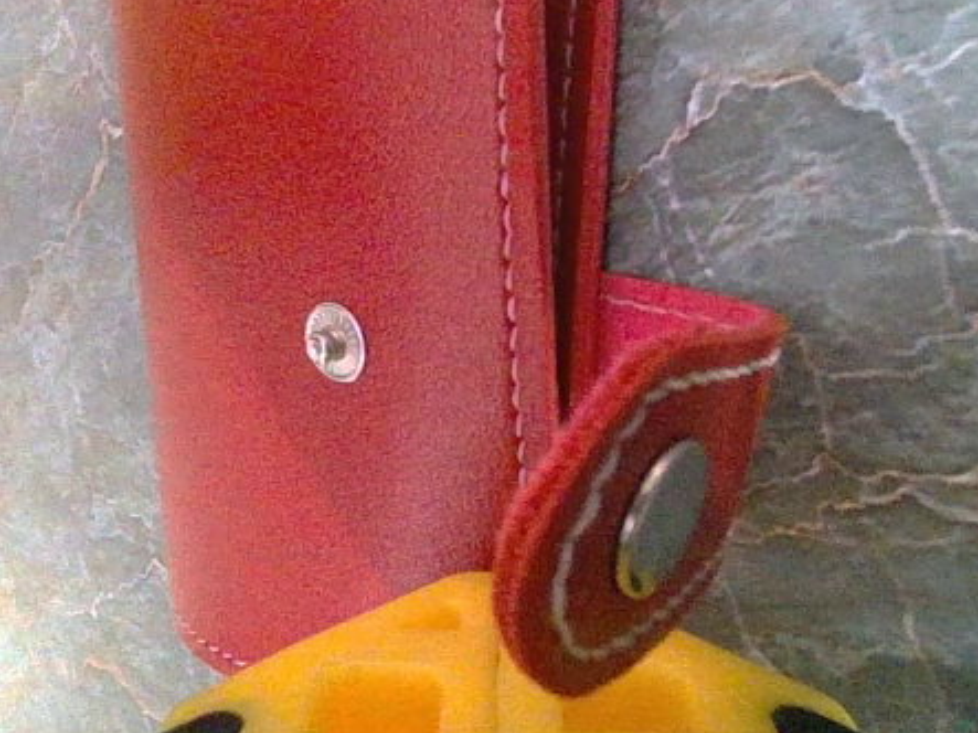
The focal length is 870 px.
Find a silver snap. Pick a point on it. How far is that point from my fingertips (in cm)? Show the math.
Where the fingertips would meet: at (504, 613), depth ~ 9.3 cm
Silver snap: at (665, 506), depth ~ 5.9 cm
Ahead = object depth - fingertip depth = 5.9 - 9.3 = -3.4 cm
Right of the fingertips ~ 1.1 cm
Down from the fingertips ~ -2.0 cm
Total distance = sqrt(ahead**2 + right**2 + down**2) = sqrt((-3.4)**2 + 1.1**2 + (-2.0)**2) = 4.1 cm
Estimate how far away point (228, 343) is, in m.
0.11
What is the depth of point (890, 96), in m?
0.07
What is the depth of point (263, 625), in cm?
11.3
